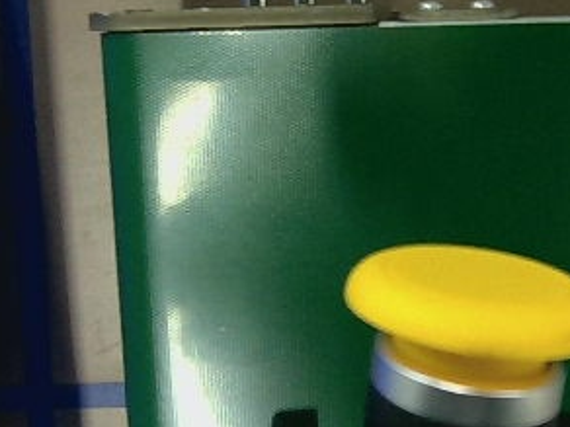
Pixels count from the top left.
Which one is closer up, the spot at (303, 145) or the spot at (377, 295)? Answer: The spot at (377, 295) is the nearer one.
Which is closer: the spot at (47, 379), the spot at (284, 75)? Answer: Looks like the spot at (284, 75).
For this image, determine the depth of the spot at (371, 82). Answer: Close to 25.1 cm.
how far is it the spot at (371, 82) to the spot at (377, 295) Answer: About 11.3 cm.
How far from the camera would you say the spot at (463, 28) is? Answer: 24.5 cm or so.
